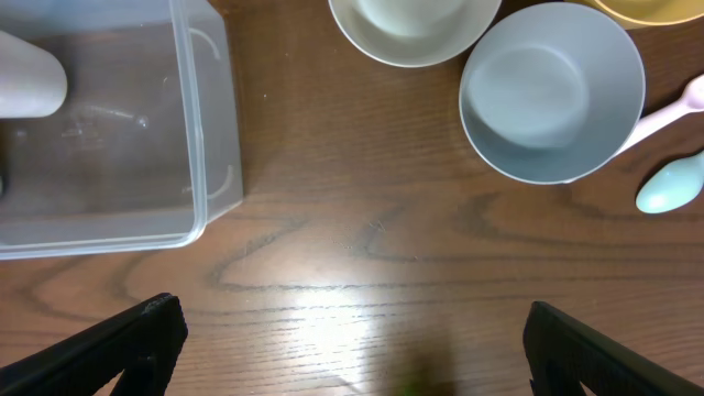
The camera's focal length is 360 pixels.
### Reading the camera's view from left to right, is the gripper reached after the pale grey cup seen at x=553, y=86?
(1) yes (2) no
(2)

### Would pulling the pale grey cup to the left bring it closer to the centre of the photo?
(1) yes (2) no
(1)

